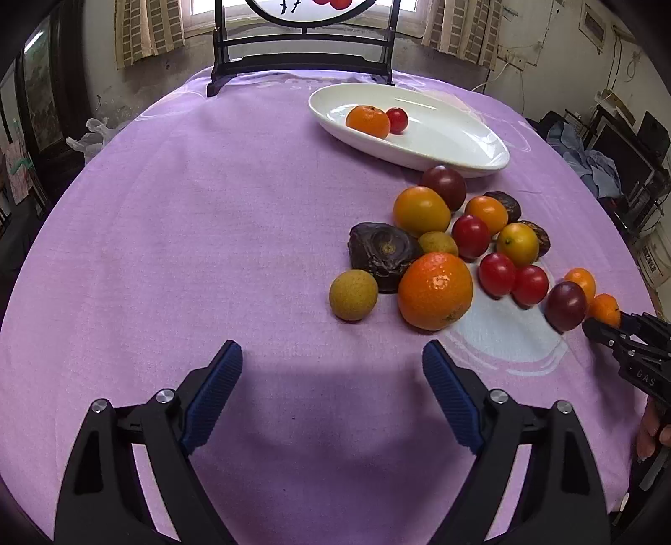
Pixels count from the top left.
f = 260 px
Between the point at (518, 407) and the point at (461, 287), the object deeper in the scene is the point at (461, 287).
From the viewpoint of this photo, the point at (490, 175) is 25.7 centimetres away.
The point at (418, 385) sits 12.2 centimetres from the camera.
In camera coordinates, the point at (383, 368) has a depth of 12.7 centimetres.
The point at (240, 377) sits 11.8 centimetres from the camera.
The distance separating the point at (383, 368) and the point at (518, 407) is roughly 7.5 centimetres.
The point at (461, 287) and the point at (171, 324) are 16.1 centimetres apart.
